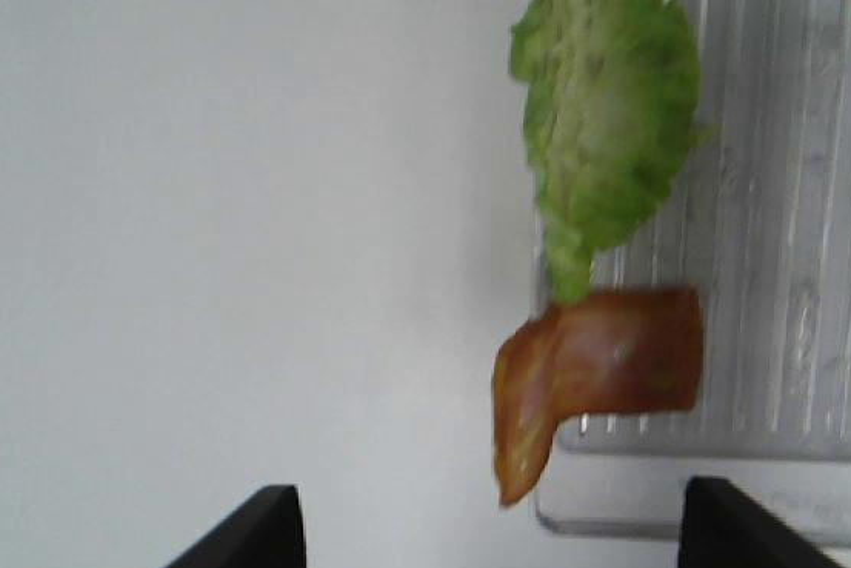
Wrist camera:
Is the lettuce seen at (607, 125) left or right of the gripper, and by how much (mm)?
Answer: right 40 mm
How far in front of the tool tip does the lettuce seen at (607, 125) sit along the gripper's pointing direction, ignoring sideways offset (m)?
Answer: 0.148 m
